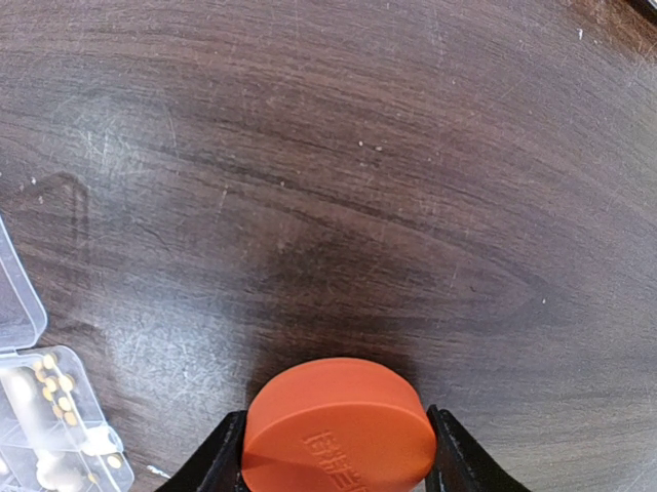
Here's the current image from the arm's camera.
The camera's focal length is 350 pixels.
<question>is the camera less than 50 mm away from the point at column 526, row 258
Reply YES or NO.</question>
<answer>NO.</answer>
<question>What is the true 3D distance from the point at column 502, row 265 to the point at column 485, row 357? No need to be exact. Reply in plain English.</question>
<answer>About 31 mm.</answer>
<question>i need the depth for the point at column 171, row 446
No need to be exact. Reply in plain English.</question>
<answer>Somewhere near 97 mm.</answer>
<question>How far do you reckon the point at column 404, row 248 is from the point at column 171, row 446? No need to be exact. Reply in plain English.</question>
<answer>Best guess: 103 mm.</answer>
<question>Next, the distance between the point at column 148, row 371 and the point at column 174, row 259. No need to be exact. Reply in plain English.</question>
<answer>That's roughly 38 mm.</answer>
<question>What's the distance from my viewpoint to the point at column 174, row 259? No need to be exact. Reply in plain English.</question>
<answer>Roughly 93 mm from the viewpoint.</answer>
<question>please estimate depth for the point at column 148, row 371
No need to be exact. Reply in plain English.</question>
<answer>Roughly 95 mm from the viewpoint.</answer>
